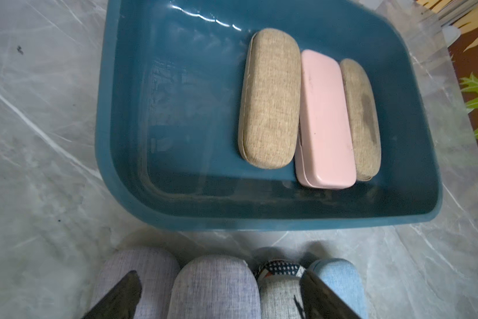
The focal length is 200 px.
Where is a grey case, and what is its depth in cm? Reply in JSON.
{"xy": [278, 311], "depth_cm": 13.7}
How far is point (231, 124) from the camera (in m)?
0.22
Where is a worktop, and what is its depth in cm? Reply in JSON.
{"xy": [18, 151], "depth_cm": 15.5}
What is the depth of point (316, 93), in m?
0.24
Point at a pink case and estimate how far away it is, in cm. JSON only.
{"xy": [323, 120], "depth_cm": 23.1}
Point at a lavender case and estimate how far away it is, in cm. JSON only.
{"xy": [214, 301], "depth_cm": 11.8}
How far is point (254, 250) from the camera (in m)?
0.21
